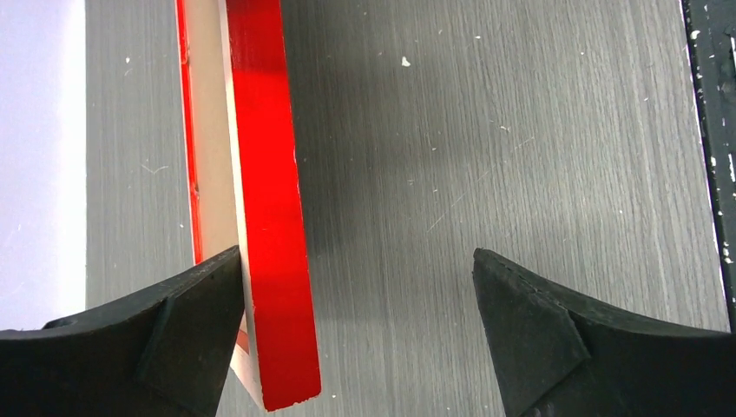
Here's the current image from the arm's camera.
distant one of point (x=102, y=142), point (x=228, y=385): point (x=102, y=142)
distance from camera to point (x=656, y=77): 24.5 centimetres
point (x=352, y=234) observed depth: 34.3 centimetres
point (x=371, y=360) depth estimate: 32.9 centimetres
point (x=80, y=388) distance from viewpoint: 6.1 centimetres
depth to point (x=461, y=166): 30.1 centimetres
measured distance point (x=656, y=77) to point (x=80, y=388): 32.3 centimetres
